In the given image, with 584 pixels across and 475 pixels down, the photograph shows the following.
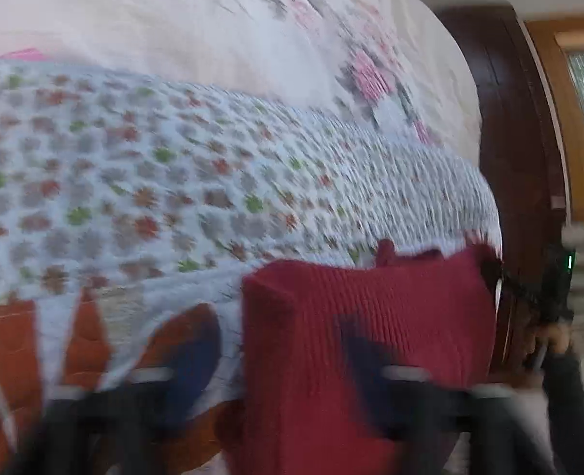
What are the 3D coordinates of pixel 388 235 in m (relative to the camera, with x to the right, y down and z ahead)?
(0.115, -0.002, 0.338)

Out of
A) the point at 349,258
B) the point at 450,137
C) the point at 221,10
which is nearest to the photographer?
the point at 349,258

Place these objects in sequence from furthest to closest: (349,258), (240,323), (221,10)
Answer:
1. (221,10)
2. (349,258)
3. (240,323)

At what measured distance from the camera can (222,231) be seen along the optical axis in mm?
161

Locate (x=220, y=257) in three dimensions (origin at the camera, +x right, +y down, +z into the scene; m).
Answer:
(-0.038, 0.011, 0.154)

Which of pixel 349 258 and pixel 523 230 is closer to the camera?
pixel 349 258

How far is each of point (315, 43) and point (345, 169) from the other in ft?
1.213

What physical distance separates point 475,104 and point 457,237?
88.8 cm

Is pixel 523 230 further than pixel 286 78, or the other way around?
pixel 523 230

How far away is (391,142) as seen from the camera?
1.353 feet

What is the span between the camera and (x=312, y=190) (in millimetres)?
231

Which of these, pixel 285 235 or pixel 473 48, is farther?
pixel 473 48

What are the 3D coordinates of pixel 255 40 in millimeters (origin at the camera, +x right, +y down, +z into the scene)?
(-53, -313, 395)

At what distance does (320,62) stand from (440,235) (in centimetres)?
37.7

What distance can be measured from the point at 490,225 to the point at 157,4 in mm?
745

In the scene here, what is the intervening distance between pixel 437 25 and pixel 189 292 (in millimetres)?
1242

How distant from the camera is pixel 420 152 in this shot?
17.58 inches

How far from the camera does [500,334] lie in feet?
3.314

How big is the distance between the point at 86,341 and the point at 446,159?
1.808 feet

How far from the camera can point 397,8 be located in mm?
713

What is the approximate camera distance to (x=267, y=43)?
0.411m

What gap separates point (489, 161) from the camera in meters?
1.060

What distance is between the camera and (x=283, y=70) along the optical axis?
429mm
